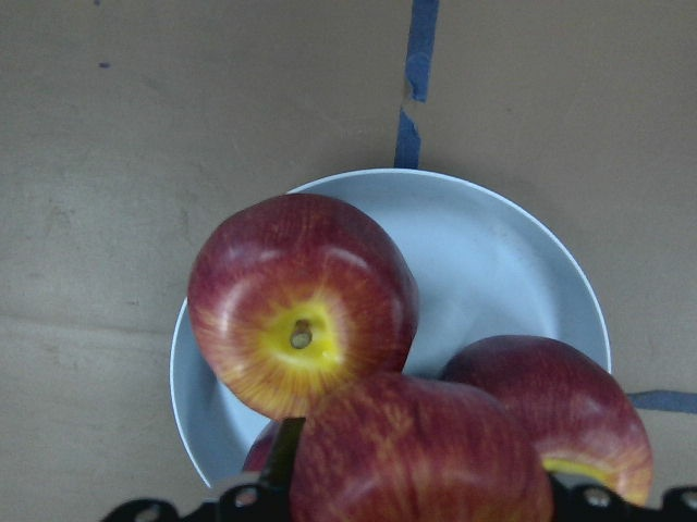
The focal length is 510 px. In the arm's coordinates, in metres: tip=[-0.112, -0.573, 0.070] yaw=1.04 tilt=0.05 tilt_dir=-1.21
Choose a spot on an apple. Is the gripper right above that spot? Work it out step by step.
Apple: pixel (584, 426)
Going straight down, the gripper lands at: (382, 364)
Gap right in the picture ~ 0.062 m
Gap up in the picture ~ 0.004 m
Picture right, in the arm's axes = (cos(yaw), sin(yaw)) = (cos(1.04), sin(1.04)) = (0.506, 0.862)
Picture up, in the arm's axes = (-sin(yaw), cos(yaw)) = (-0.862, 0.506)
Move = gap right * picture right + gap up * picture up = 0.062 * (0.506, 0.862) + 0.004 * (-0.862, 0.506) = (0.028, 0.055) m
Target = tip + move = (-0.112, -0.573) + (0.028, 0.055) = (-0.084, -0.518) m
Distance to move = sqrt(0.028**2 + 0.055**2) = 0.062 m
Lined up (within 0.02 m)? 0.062 >= 0.02, so no
